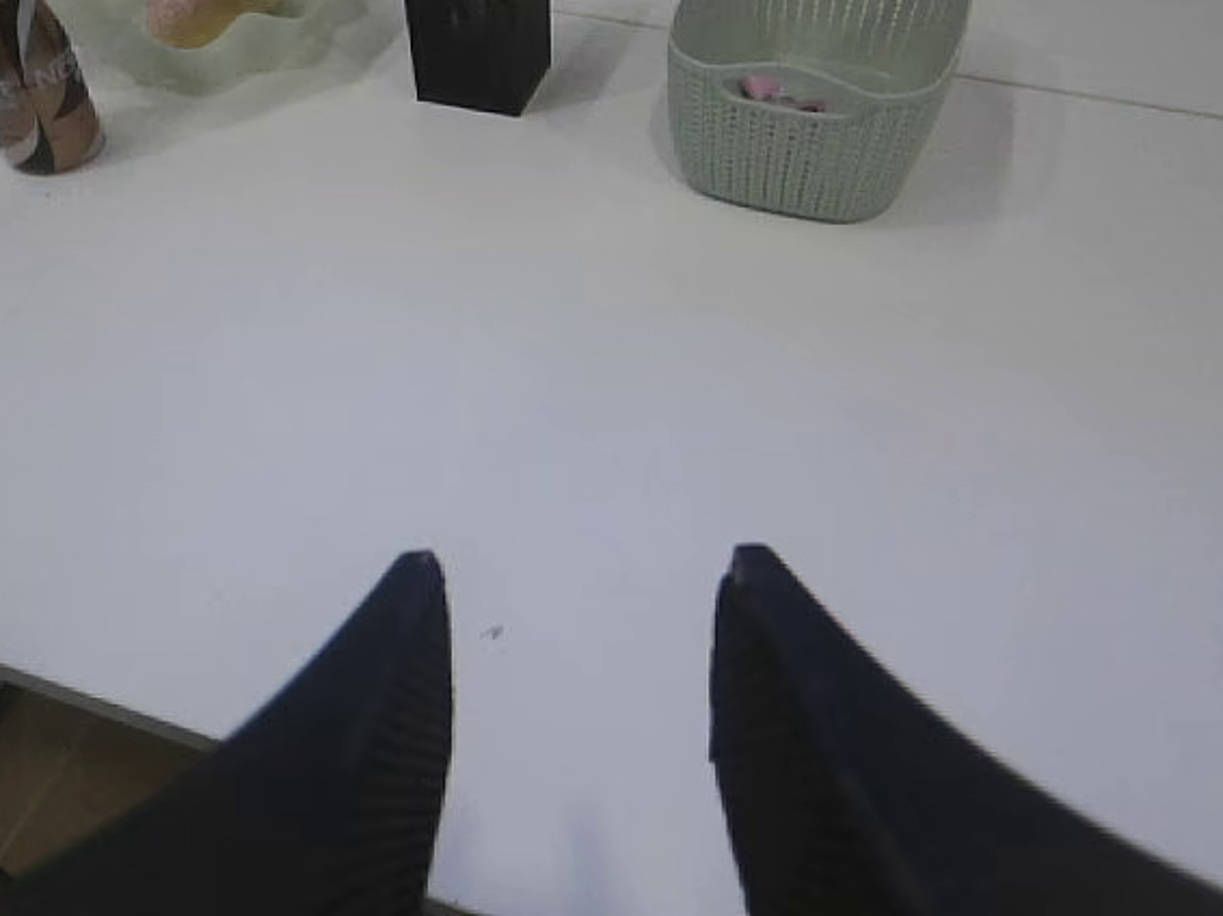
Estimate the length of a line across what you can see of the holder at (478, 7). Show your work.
True size ~ 9.1 cm
Opposite edges: (407, 8), (549, 4)
Size in pixels = sqrt((549 - 407)**2 + (8 - 4)**2) = 142 px
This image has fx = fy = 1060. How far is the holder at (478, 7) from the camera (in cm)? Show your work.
Depth = focal length * true size / size in pixels = 1060 * 9.1 / 142 = 67.9 cm
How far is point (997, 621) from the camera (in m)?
0.422
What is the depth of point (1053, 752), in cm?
38.4
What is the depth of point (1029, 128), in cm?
67.6
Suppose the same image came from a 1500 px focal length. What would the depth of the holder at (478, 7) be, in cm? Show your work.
Depth = focal length * true size / size in pixels = 1500 * 9.1 / 142 = 96.1 cm
